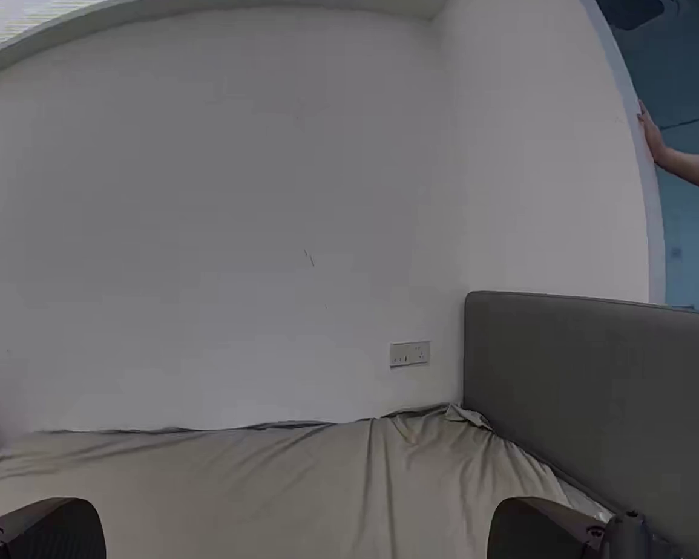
Judge whether the spot at x=88, y=98 lies more than 0.5 meters away from the camera. Write 1 for yes and 0 for no. Answer: 1
Compute the norm of the vector from the spot at x=88, y=98 to the spot at x=382, y=64. Answer: roughly 1.27 meters
Quick one: depth of the spot at x=265, y=83? Answer: roughly 1.26 meters
Compute the norm of the vector from the spot at x=270, y=358 to the spot at x=283, y=350. Answer: roughly 0.06 meters
